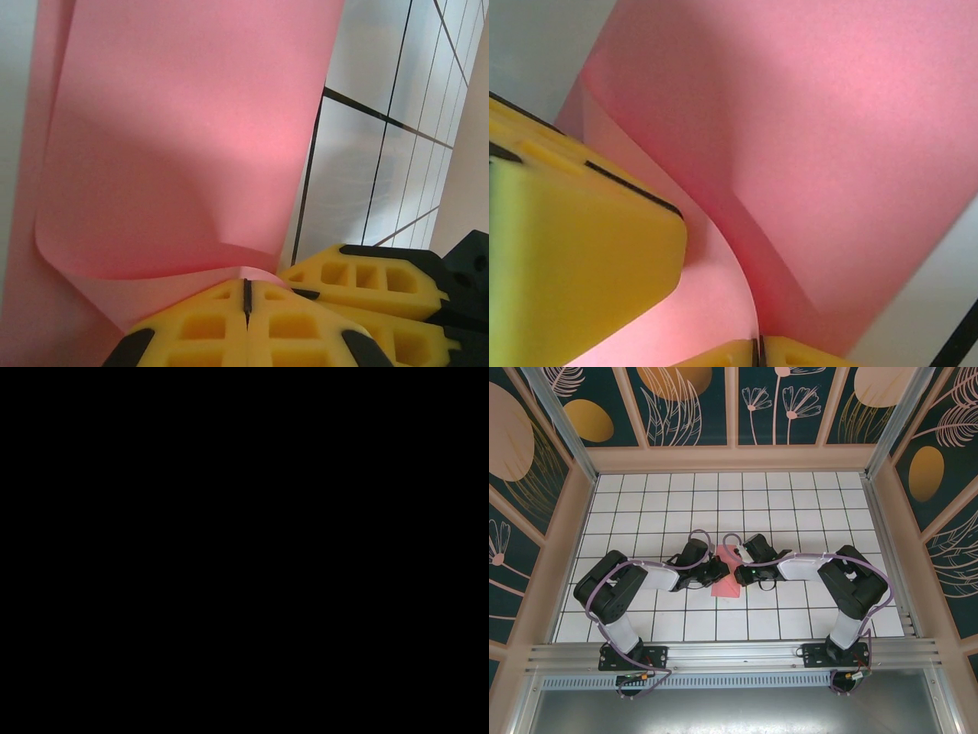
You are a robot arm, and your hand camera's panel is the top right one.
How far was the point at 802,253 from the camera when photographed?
0.298 ft

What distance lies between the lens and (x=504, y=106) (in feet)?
0.30

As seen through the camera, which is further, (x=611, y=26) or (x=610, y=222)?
(x=611, y=26)

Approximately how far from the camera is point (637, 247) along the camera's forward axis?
0.07 metres

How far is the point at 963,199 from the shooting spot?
78 mm

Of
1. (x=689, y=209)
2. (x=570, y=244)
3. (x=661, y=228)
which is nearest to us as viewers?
(x=570, y=244)

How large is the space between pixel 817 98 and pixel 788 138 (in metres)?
0.01

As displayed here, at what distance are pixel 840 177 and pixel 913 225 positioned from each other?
0.056ft

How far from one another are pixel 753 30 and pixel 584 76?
49mm

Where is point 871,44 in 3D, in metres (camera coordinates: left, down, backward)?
(-0.027, -0.028, -0.086)

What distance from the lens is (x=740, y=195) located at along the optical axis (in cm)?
9.7

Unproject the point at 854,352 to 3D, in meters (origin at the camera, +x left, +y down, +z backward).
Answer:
(-0.025, 0.034, -0.085)

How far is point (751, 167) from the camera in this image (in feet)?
0.32

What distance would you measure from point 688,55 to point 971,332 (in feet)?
0.28

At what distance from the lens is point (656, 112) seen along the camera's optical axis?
0.353 feet

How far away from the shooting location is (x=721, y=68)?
0.329 ft

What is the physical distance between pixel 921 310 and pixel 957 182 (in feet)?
0.08

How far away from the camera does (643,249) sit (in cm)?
7.7

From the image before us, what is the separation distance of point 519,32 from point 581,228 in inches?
3.67

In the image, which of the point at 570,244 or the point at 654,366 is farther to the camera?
the point at 654,366

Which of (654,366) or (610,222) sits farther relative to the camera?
(654,366)

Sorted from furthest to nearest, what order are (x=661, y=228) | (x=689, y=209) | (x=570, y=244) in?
(x=689, y=209) > (x=661, y=228) > (x=570, y=244)

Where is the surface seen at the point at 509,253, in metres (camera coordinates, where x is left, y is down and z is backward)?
(0.027, 0.009, -0.054)
